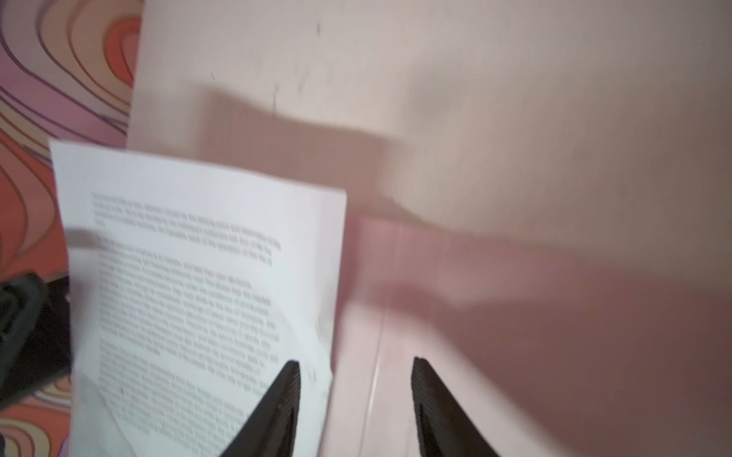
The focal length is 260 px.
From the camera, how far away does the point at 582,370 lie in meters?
0.084

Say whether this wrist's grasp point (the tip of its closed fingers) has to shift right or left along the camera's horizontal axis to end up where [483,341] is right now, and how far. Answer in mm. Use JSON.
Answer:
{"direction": "right", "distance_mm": 52}

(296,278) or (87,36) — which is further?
(87,36)

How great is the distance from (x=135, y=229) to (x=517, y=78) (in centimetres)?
21.1

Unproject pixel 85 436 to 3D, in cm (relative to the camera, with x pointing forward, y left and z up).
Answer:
(20.1, 21.1, -15.4)

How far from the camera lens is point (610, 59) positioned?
0.266 feet

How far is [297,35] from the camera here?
16.2 cm

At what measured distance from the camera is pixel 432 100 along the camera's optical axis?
0.113 metres

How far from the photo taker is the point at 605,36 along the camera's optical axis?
82 millimetres

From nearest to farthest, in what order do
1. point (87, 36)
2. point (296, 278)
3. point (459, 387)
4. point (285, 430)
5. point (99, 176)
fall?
point (285, 430), point (459, 387), point (296, 278), point (99, 176), point (87, 36)

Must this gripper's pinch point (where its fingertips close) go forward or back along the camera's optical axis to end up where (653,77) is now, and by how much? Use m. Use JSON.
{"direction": "back", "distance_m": 0.018}

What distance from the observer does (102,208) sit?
0.163 m

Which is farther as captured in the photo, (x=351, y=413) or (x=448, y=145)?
(x=351, y=413)

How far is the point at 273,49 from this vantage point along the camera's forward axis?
175 mm

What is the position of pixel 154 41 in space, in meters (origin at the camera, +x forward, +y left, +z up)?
(0.303, 0.234, 0.208)

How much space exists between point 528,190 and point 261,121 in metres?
0.165

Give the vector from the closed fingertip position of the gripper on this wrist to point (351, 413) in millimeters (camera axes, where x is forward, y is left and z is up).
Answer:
(39, 0, -40)

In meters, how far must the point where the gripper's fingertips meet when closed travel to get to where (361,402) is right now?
0.049

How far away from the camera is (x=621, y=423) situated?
0.257 ft

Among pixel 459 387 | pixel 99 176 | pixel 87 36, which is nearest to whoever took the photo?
pixel 459 387

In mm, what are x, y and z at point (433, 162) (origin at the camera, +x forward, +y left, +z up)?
(112, -35, 27)

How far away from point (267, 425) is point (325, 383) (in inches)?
3.16

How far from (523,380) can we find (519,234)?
4.9 cm

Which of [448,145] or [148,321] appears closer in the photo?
[448,145]

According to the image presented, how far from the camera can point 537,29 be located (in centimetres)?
9.2

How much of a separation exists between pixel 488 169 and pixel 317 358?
0.118 m

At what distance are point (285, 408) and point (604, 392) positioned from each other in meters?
0.099
